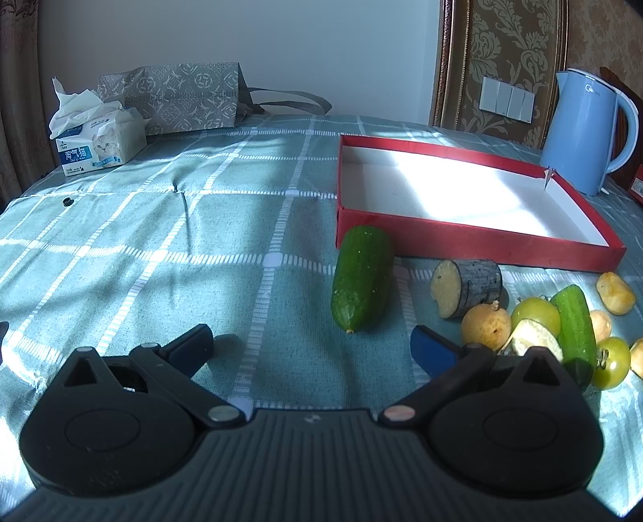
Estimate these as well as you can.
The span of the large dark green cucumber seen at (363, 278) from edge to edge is 33 millimetres.
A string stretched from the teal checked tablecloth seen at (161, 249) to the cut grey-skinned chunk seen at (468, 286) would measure 214 millimetres.
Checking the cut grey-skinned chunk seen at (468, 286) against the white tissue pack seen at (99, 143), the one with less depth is the cut grey-skinned chunk.
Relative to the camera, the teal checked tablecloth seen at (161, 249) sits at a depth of 212 millimetres.
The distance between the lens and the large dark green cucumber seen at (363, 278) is 155 millimetres.
